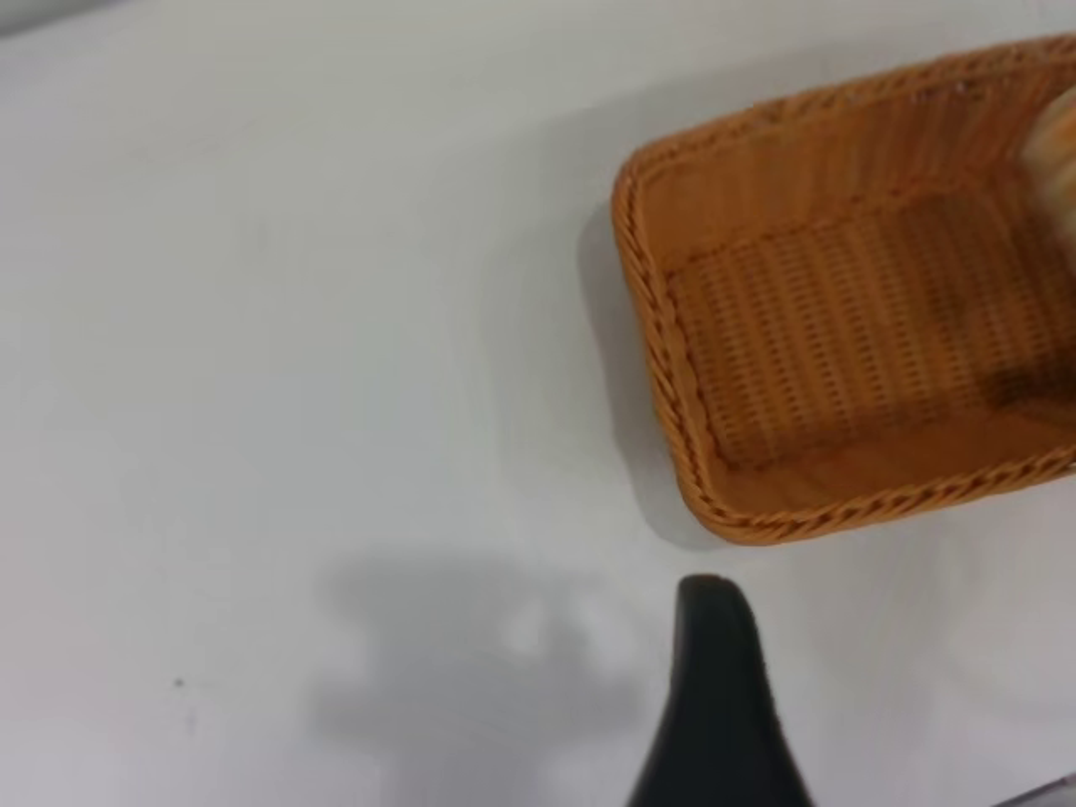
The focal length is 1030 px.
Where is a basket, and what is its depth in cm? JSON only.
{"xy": [843, 337], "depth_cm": 56.2}
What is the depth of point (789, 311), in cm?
56.3
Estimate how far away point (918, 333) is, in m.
0.564
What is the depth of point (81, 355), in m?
0.555
